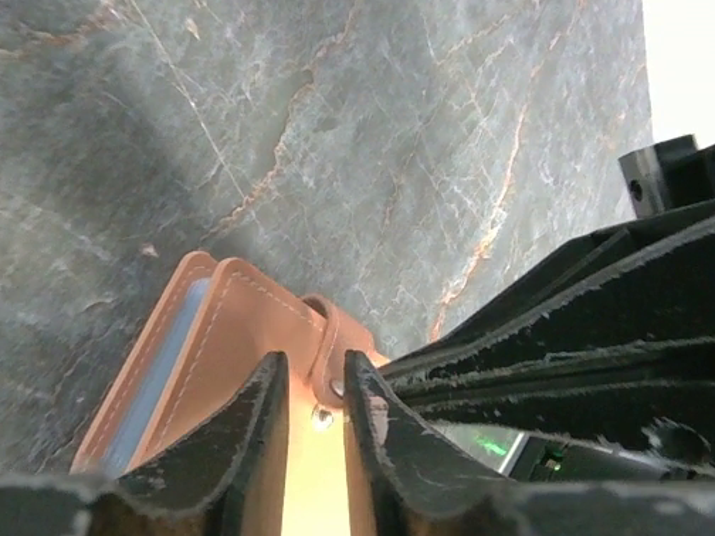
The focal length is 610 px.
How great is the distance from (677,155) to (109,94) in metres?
0.140

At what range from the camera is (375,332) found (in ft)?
0.753

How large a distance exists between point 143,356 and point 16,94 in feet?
0.219

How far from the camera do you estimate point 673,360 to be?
0.366 ft

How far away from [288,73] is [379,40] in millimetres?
46

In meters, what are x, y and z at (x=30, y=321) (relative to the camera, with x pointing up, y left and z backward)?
(-0.012, 0.073, -0.131)

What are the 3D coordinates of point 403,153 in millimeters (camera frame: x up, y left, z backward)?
(42, -17, -232)

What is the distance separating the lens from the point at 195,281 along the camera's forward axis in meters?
0.162

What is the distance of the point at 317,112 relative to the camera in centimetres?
19.4

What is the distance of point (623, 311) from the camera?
0.114m

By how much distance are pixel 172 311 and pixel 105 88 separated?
0.186ft

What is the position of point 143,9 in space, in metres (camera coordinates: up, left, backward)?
(0.062, 0.051, -0.145)

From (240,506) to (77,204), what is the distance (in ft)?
0.327

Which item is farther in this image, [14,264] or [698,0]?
[698,0]

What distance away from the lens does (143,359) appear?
151 millimetres

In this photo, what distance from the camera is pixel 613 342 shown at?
0.381ft

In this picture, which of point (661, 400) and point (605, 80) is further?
point (605, 80)

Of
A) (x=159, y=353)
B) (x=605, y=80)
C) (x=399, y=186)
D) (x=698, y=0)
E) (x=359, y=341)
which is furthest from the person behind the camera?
(x=698, y=0)

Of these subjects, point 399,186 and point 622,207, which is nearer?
point 399,186

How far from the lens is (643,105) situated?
0.448 m

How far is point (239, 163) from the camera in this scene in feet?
0.564

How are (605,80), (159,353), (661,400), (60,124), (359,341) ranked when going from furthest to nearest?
(605,80)
(359,341)
(159,353)
(60,124)
(661,400)

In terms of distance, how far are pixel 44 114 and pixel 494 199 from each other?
0.207m
